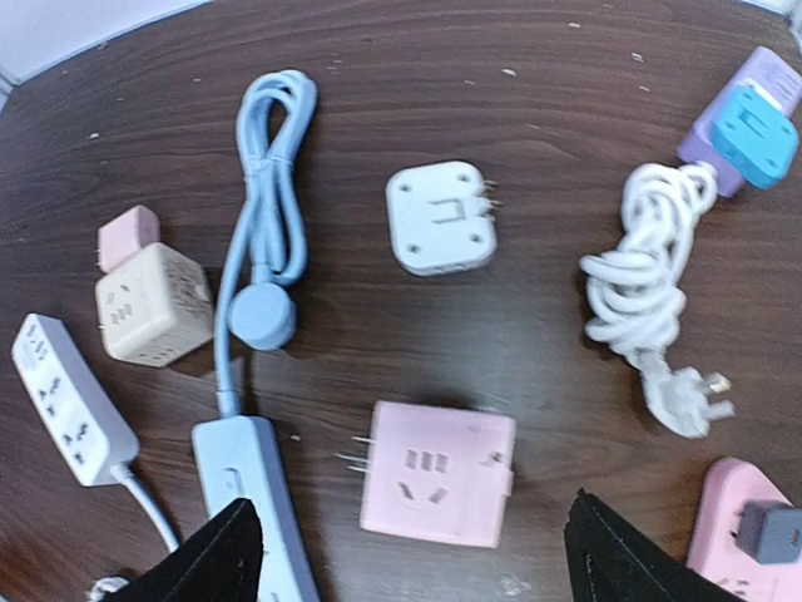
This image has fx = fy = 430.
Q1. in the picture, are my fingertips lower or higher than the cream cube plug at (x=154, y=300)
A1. Lower

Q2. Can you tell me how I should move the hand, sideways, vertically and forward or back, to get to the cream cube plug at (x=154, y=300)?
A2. Left: 0.15 metres; up: 0.00 metres; forward: 0.13 metres

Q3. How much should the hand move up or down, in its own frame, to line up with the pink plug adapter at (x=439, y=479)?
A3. Down: 0.05 metres

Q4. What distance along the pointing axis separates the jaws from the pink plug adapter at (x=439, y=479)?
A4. 0.06 metres

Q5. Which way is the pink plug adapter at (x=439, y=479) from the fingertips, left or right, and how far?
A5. Right: 0.01 metres

